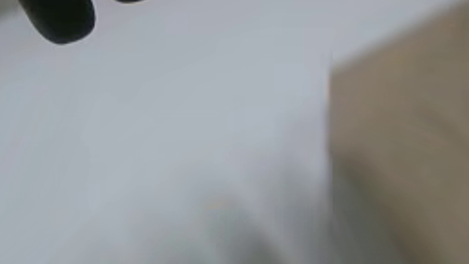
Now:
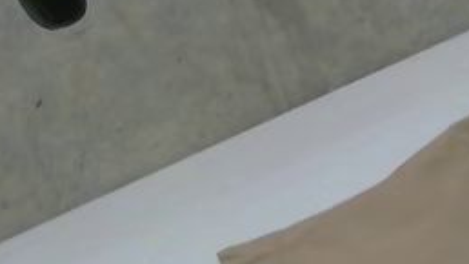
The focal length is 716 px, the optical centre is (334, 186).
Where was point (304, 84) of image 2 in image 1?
out of view
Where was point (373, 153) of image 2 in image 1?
out of view
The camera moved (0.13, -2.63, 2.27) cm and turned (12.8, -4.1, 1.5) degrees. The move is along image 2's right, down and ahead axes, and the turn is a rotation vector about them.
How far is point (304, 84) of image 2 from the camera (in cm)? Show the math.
Same point in image 1: out of view, so can't triangulate
Estimated depth ≈ 71.9 cm
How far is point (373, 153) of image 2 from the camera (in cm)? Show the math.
Same point in image 1: out of view, so can't triangulate
Estimated depth ≈ 57.4 cm
